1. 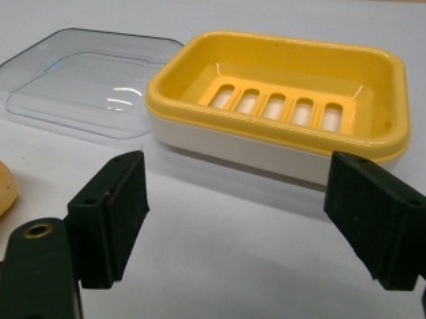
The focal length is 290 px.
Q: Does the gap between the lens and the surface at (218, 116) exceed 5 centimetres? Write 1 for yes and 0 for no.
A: 1
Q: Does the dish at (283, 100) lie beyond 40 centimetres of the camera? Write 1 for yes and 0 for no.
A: 0
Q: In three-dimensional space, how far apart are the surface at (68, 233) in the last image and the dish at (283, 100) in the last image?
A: Around 15.7 centimetres
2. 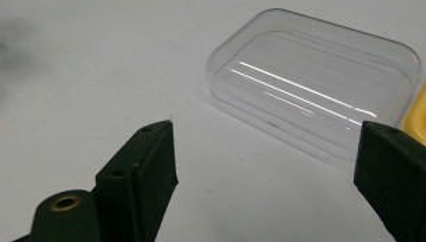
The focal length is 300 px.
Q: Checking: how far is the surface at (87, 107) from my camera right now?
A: Around 23.2 centimetres
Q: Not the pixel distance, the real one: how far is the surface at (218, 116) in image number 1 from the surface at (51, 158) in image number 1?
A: Around 10.9 centimetres
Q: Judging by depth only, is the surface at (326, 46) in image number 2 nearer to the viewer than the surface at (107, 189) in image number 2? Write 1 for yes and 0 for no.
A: 0
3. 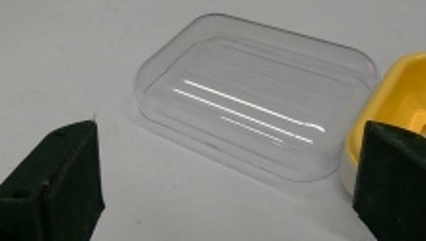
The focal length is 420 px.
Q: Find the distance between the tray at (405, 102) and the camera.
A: Around 23.2 centimetres
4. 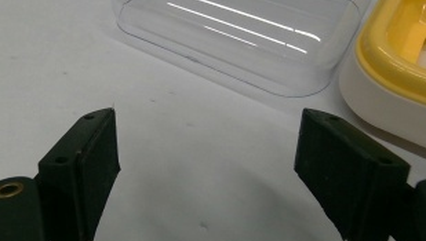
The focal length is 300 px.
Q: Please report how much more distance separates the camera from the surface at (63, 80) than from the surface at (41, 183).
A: Around 8.5 centimetres
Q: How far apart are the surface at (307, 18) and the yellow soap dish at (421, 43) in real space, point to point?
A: Around 5.6 centimetres
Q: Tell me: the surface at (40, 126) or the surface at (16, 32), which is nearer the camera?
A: The surface at (40, 126)
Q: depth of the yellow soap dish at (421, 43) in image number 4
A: Around 15.3 centimetres
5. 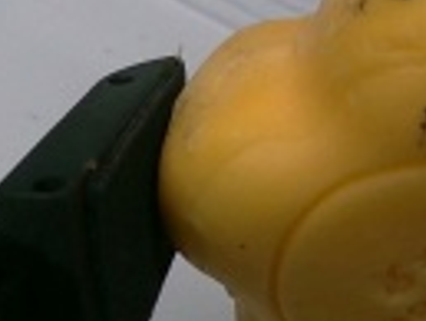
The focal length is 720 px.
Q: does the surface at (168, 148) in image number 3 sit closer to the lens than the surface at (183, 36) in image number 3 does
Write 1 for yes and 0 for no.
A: 1
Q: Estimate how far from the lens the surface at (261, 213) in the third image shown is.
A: Around 20.6 centimetres
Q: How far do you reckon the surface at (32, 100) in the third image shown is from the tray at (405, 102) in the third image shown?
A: Around 23.0 centimetres
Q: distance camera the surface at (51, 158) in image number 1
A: Around 17.3 centimetres
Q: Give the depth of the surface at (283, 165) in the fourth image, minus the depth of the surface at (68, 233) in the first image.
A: 5.7 centimetres
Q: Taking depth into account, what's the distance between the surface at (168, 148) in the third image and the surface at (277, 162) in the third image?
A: Around 6.1 centimetres
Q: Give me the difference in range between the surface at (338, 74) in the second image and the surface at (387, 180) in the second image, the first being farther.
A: Around 13.5 centimetres
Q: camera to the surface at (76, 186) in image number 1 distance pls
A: Around 15.7 centimetres
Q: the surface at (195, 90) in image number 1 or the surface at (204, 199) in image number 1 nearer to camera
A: The surface at (204, 199) in image number 1
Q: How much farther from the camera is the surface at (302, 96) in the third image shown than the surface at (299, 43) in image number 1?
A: 8.3 centimetres
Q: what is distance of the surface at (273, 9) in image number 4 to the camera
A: Around 18.5 centimetres
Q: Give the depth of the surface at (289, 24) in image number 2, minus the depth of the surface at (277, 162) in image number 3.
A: 3.8 centimetres
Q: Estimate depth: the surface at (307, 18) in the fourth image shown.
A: Around 18.0 centimetres
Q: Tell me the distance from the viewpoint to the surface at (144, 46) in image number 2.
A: Around 27.4 centimetres
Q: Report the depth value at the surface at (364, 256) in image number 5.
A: Around 7.2 centimetres
